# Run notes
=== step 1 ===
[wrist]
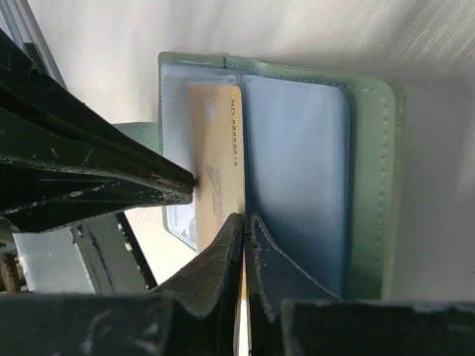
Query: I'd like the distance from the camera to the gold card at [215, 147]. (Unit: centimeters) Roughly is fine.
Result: 16 centimeters
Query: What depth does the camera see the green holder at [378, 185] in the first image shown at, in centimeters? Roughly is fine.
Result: 11 centimeters
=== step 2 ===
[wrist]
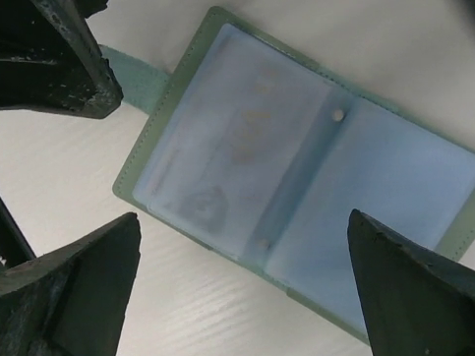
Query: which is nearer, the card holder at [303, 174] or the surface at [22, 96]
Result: the surface at [22, 96]
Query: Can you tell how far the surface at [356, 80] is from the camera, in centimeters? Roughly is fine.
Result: 18 centimeters
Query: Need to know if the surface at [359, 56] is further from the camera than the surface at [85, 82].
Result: yes
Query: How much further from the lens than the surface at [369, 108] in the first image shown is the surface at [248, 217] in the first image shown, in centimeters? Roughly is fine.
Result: 4 centimeters
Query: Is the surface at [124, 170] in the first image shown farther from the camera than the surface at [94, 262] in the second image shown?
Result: yes
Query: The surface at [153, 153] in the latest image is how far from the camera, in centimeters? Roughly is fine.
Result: 19 centimeters
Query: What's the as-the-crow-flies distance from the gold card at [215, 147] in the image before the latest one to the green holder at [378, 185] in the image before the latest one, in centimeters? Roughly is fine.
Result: 7 centimeters
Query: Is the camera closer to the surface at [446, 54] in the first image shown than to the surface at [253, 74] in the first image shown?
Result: yes
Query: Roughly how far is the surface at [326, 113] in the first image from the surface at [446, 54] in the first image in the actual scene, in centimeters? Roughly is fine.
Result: 3 centimeters
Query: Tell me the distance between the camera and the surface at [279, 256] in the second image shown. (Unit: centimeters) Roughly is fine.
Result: 19 centimeters
